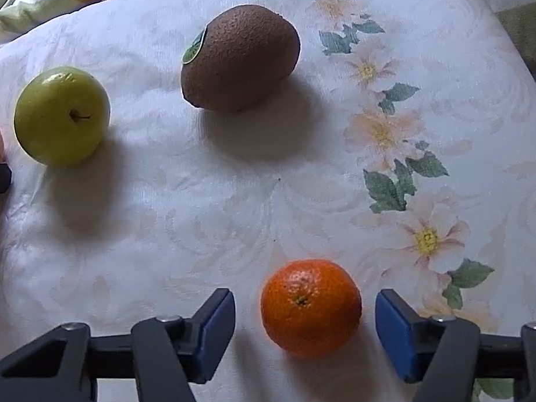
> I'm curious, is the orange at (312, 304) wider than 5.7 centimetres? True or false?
false
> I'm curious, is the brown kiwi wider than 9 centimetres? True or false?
false
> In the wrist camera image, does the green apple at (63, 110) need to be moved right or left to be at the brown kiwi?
right
